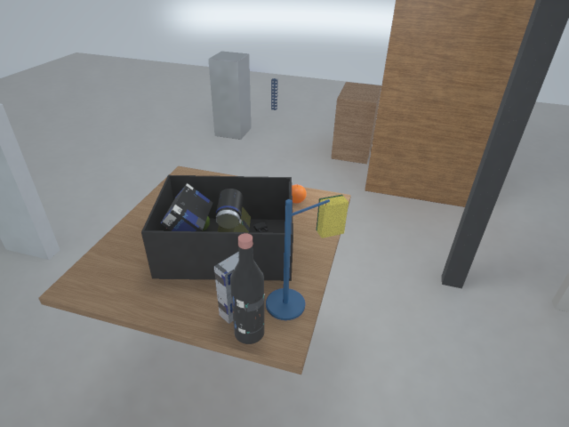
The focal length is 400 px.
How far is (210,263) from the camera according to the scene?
3.653 ft

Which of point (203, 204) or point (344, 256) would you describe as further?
point (344, 256)

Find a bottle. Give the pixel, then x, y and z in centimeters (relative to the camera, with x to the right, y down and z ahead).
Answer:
(247, 294), at (-8.1, 17.8, 87.5)

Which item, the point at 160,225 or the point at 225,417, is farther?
the point at 225,417

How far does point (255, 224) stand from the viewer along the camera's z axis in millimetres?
1342

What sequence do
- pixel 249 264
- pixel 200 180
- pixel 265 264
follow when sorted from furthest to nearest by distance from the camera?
1. pixel 200 180
2. pixel 265 264
3. pixel 249 264

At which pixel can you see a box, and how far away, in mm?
(188, 211), 1137 mm

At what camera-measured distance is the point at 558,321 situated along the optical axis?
206.5 cm

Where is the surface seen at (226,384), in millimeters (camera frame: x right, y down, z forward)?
(-253, 744, 1739)

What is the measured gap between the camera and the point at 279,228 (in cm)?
135.1

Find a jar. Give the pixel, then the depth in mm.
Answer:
[229, 208], 1157 mm

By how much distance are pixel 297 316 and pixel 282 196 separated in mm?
441

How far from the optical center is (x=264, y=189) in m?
1.319

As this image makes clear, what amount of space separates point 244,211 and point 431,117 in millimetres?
1812

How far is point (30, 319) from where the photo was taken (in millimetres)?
2000

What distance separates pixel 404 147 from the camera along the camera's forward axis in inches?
109.48

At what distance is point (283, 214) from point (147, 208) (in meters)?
0.491

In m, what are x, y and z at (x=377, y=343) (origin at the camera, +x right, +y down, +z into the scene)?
(0.448, 0.628, 1.929)

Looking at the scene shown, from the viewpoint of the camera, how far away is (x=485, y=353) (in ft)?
6.225

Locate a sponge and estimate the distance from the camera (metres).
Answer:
(332, 216), 0.949 metres

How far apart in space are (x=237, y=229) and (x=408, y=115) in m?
1.875
